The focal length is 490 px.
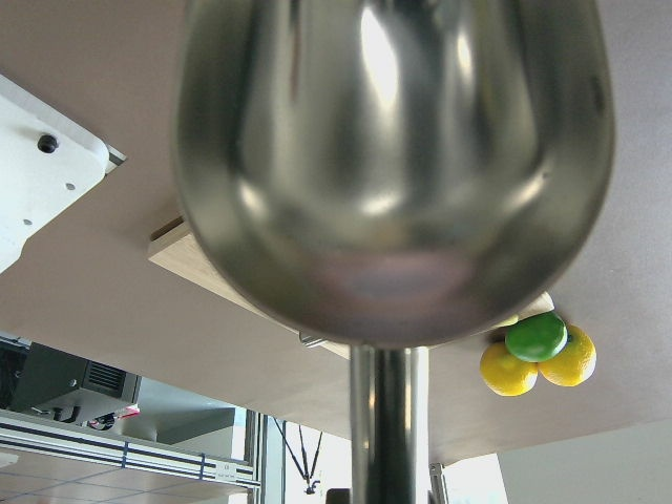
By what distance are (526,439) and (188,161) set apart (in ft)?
3.55

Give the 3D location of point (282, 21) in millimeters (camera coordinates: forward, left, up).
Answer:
(112, 13, 53)

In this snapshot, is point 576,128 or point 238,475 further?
point 238,475

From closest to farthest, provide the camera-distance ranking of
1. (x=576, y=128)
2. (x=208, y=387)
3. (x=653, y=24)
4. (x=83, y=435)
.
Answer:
(x=576, y=128) → (x=653, y=24) → (x=208, y=387) → (x=83, y=435)

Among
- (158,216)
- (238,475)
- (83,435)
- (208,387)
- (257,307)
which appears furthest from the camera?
(238,475)

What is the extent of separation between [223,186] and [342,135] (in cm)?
2.9

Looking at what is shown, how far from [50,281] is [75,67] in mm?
250

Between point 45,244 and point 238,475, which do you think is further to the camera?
point 238,475

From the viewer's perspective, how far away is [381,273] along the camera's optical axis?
9.8cm

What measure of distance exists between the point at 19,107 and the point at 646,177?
0.43 metres

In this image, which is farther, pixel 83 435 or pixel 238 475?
pixel 238 475

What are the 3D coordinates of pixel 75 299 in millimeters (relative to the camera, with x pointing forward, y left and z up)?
(478, 258, -49)

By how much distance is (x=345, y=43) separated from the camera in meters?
0.11

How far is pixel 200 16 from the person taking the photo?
0.380ft

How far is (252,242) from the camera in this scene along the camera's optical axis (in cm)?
10.1

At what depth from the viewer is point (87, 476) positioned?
1190 mm

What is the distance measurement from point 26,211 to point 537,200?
35.9cm

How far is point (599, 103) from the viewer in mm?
196

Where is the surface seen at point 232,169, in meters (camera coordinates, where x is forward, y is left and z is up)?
(0.107, 0.023, 0.018)

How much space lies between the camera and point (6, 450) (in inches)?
39.90

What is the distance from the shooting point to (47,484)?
123.6cm

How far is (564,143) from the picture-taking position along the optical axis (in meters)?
0.12

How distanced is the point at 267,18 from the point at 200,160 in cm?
3.6
